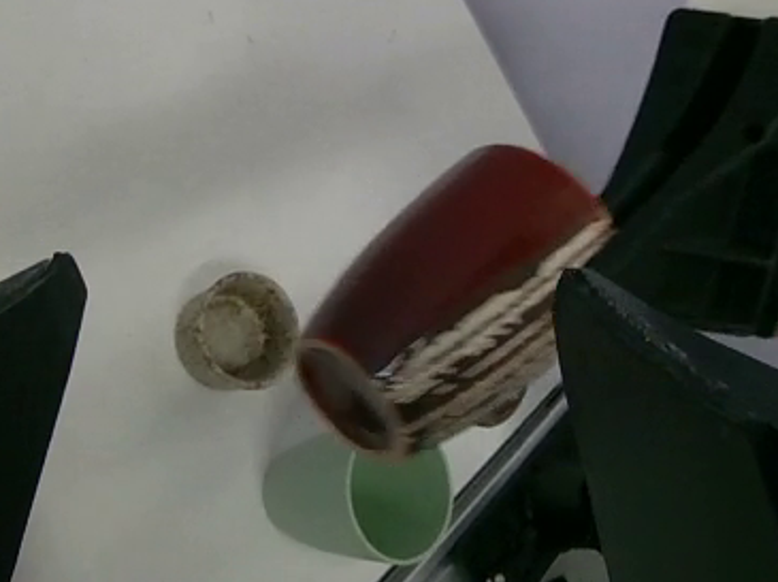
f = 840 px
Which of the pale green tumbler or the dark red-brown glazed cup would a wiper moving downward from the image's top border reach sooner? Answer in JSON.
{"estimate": "the dark red-brown glazed cup"}
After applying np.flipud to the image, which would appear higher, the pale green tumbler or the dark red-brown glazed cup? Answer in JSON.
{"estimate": "the pale green tumbler"}
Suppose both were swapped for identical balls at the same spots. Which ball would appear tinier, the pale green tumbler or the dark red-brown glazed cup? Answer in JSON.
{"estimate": "the pale green tumbler"}
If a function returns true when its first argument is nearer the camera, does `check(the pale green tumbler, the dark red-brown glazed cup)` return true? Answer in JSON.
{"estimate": "no"}
